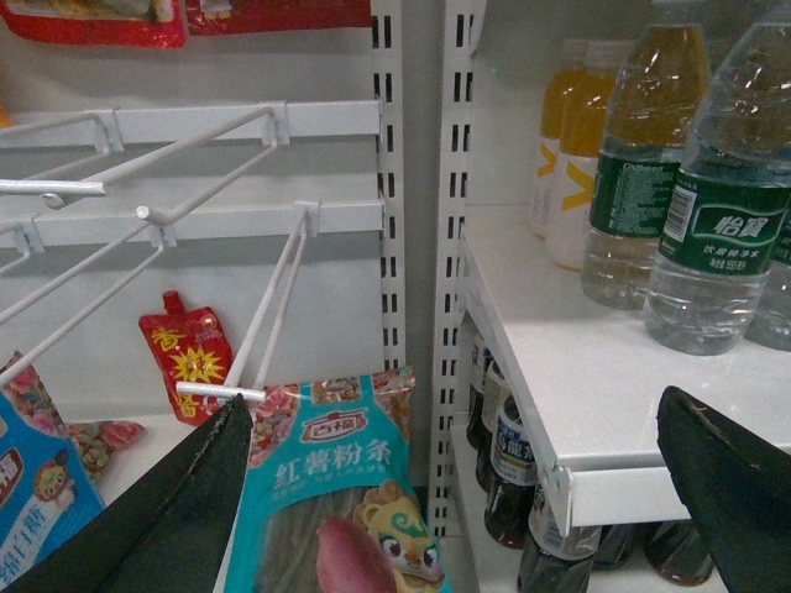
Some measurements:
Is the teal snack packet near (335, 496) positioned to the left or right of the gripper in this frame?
left
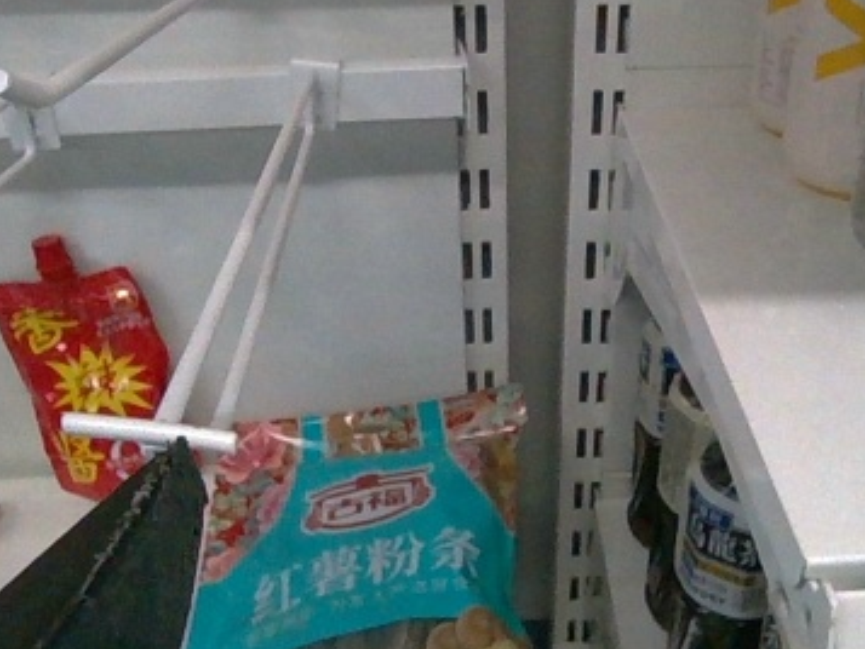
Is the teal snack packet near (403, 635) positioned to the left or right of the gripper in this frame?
left
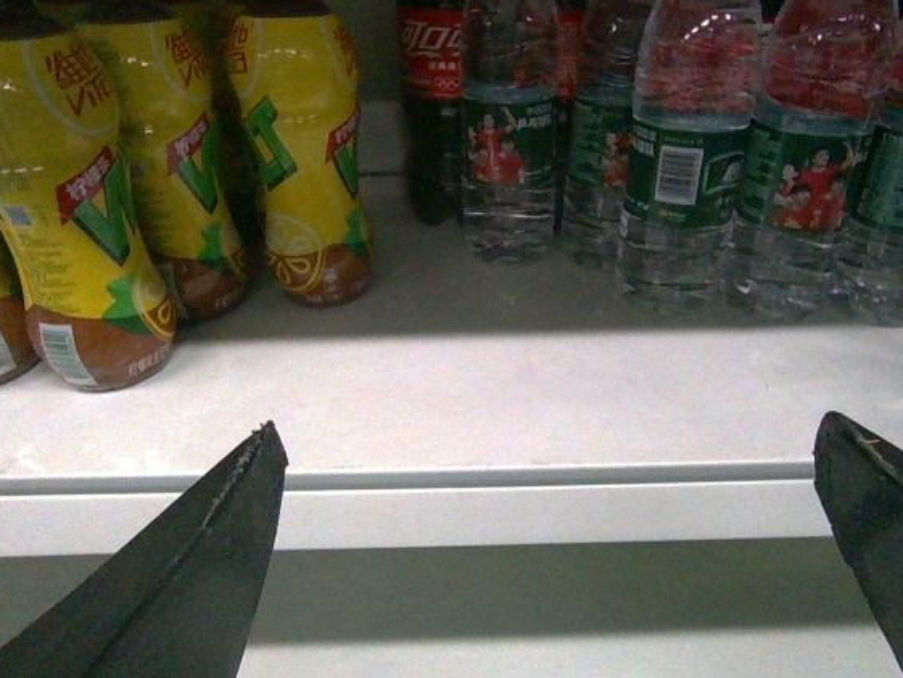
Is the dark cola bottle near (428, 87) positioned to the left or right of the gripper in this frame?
left
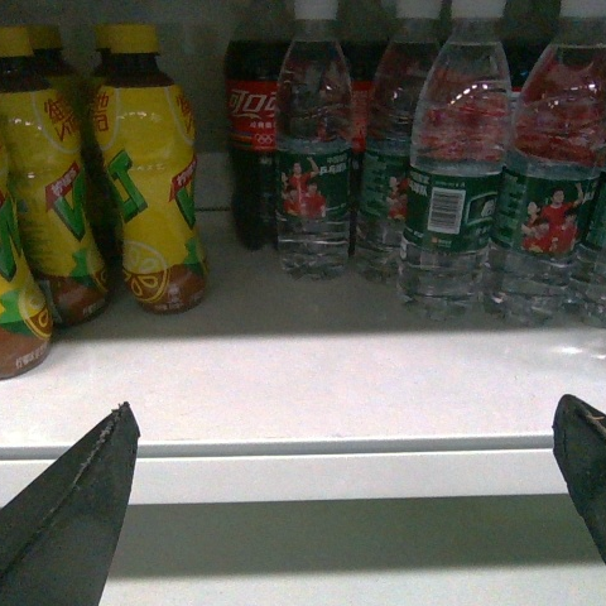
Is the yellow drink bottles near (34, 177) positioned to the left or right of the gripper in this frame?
left
